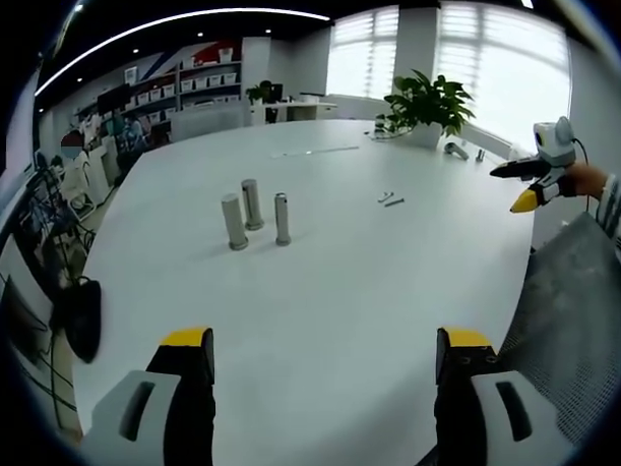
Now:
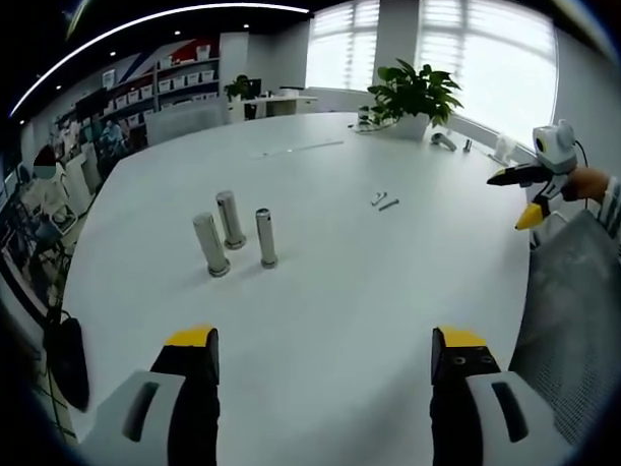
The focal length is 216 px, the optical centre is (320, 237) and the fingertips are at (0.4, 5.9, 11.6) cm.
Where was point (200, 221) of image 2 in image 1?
[228, 199]
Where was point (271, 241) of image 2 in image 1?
[286, 223]
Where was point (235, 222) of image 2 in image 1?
[256, 206]
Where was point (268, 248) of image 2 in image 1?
[283, 228]
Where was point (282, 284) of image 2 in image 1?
[292, 259]
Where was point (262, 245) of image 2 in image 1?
[278, 225]
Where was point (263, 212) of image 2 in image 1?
[281, 195]
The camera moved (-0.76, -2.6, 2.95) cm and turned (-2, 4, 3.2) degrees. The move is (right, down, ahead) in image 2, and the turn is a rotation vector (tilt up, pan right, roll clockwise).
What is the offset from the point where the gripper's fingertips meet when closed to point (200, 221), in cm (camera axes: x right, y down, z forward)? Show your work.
Match in image 1: (228, 199)
Lens distortion: significant, but it mostly cancels in the depth
With the camera's turn undone = (228, 199) rotated by (2, -4, -3.2) degrees = (207, 196)
Parallax in y = 196 − 221 = -25 px
Pixels from centre = 196 − 237 = -41 px
Depth = (focal length × move down − pixels from centre × move ahead) ÷ parallax = (216 × (-2.6) − (-41) × 2.95) ÷ (-25) = (-561.6 − (-120.95)) ÷ (-25) = -440.65 ÷ (-25) = 17.6 cm
Right of the camera ≈ -11.1 cm
Down from the camera ≈ -1.5 cm
Offset = (right, down, depth) − fingertips = (-11.1, -1.5, 17.6) − (0.4, 5.9, 11.6) = (-11.5, -7.4, 6.0) cm
Is that point where the fingertips would close? no
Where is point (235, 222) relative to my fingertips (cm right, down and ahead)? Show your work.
Match in image 1: (256, 206)
Lens distortion: small
With the camera's turn undone = (256, 206) rotated by (2, -4, -3.2) degrees = (237, 202)
Parallax in y = 202 − 222 = -20 px
Pixels from centre = 202 − 237 = -35 px
Depth = (focal length × move down − pixels from centre × move ahead) ÷ parallax = (216 × (-2.6) − (-35) × 2.95) ÷ (-20) = (-561.6 − (-103.25)) ÷ (-20) = -458.35 ÷ (-20) = 22.9 cm
Right of the camera ≈ -9.6 cm
Down from the camera ≈ -1.7 cm
Offset = (right, down, depth) − fingertips = (-9.6, -1.7, 22.9) − (0.4, 5.9, 11.6) = (-10.0, -7.6, 11.3) cm
Is that point where the fingertips would close? no
